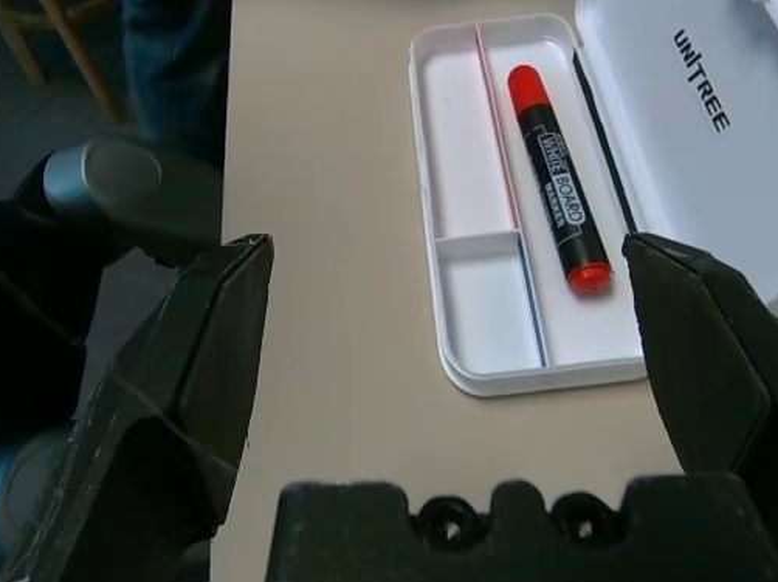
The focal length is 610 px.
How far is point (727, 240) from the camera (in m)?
0.21
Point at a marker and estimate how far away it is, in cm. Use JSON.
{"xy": [563, 198], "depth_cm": 25.7}
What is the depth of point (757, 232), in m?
0.20
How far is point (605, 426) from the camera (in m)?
0.22
